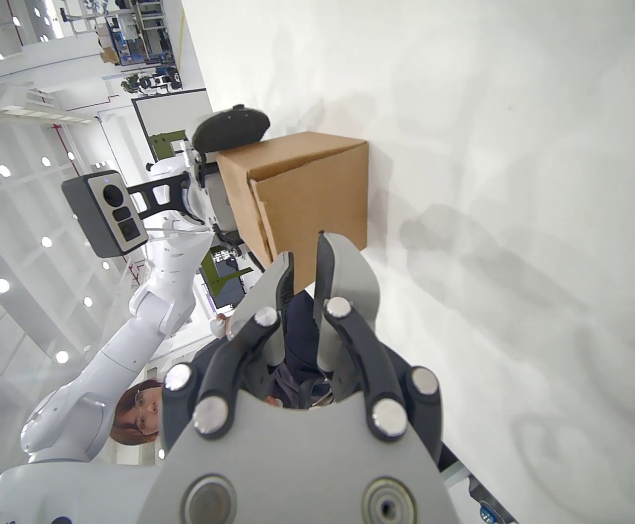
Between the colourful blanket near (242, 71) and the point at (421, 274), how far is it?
There isn't a colourful blanket in this view.

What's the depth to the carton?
Approximately 138 millimeters

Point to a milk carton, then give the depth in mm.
I don't see any milk carton in this image.

